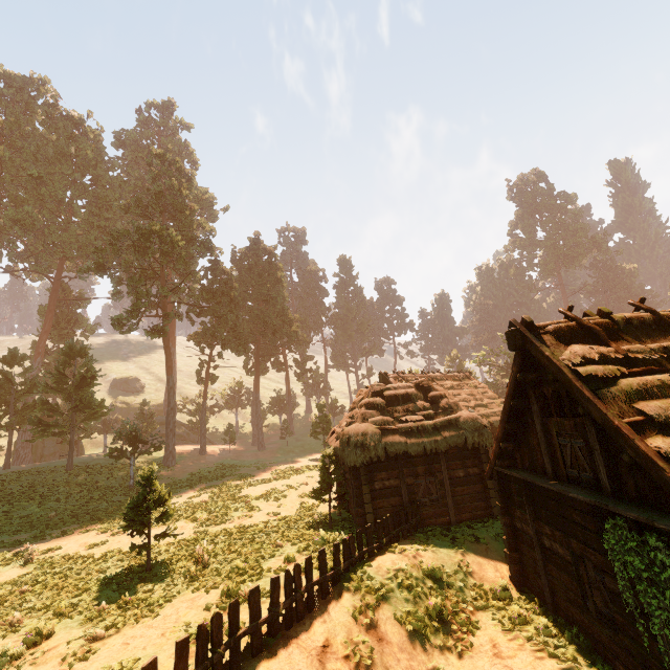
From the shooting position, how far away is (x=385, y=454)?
15.0 meters

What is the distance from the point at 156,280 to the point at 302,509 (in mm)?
30464

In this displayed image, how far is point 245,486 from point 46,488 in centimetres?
1525

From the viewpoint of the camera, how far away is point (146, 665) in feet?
16.9

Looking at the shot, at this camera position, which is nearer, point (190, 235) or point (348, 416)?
point (348, 416)

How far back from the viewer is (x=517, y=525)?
11.0 meters

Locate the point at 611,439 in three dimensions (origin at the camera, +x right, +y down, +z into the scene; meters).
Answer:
(5.84, 2.20, 7.07)

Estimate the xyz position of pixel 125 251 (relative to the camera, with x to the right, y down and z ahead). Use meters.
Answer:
(-24.42, -9.68, 38.97)

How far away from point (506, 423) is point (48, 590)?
16.3m

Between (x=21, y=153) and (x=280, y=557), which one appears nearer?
(x=280, y=557)

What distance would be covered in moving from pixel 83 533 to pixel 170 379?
18.6 m

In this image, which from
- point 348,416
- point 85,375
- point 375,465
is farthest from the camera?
point 85,375

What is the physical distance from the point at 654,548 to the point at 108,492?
3122 cm

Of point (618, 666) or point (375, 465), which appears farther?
point (375, 465)

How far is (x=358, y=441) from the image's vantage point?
47.6 ft

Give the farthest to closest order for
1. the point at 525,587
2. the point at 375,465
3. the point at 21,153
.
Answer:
1. the point at 21,153
2. the point at 375,465
3. the point at 525,587

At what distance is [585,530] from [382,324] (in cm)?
7110

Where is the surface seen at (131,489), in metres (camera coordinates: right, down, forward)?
(-16.06, 12.18, 26.42)

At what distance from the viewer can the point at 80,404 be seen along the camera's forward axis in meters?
28.8

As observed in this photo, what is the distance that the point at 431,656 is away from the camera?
8.04m

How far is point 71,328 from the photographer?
48594 millimetres

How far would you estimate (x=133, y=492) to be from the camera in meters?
25.8

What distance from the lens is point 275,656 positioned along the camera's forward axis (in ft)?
23.2
